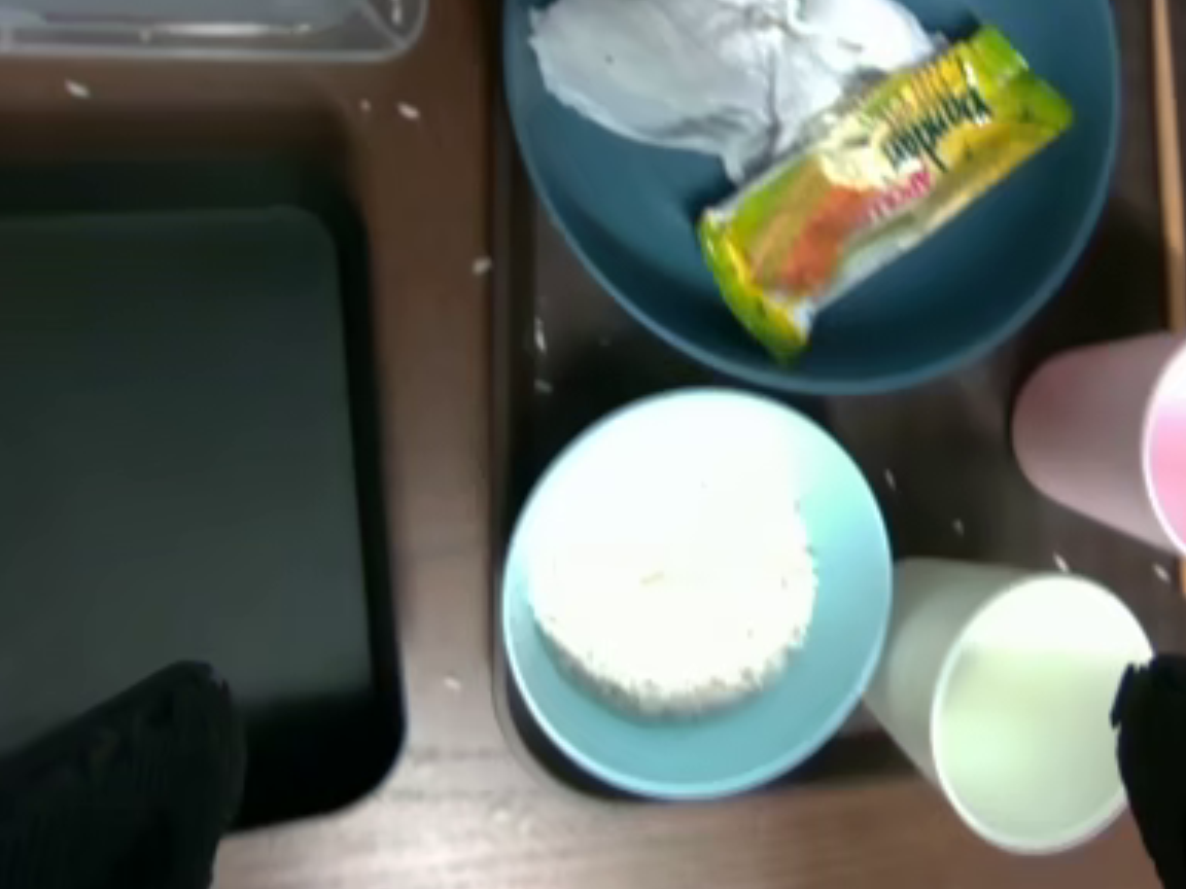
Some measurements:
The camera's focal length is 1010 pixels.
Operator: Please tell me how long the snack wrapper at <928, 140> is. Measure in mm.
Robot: Around 131 mm
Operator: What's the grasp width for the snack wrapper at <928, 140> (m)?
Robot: Around 0.051 m
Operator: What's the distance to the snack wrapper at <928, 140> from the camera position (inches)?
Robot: Around 13.4 in
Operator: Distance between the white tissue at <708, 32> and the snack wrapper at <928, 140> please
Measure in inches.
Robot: Around 3.3 in
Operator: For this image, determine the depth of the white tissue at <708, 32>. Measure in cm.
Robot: Around 31.9 cm
